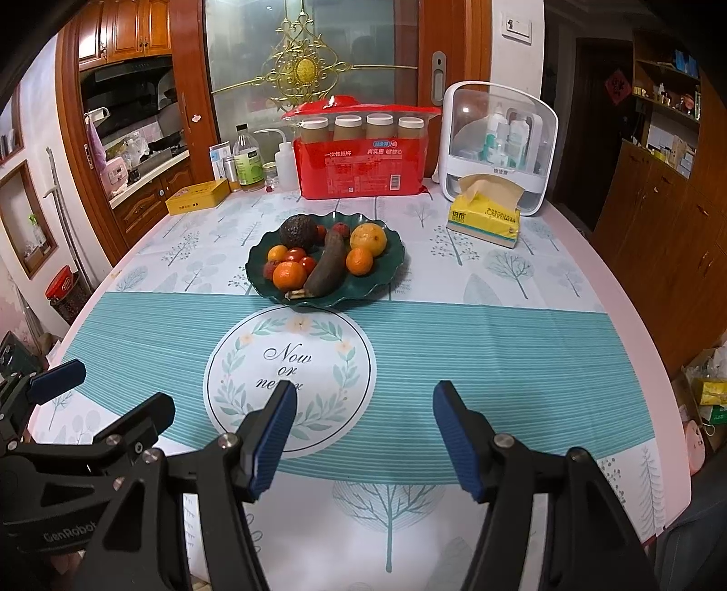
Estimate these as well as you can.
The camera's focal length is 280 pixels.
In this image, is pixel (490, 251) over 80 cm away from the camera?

Nope.

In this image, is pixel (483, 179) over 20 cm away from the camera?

Yep.

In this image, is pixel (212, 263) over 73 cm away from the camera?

Nope.

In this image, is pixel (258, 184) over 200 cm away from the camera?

Nope.

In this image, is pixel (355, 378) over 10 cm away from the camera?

Yep.

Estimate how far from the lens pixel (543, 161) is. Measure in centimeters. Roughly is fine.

45 cm or so.

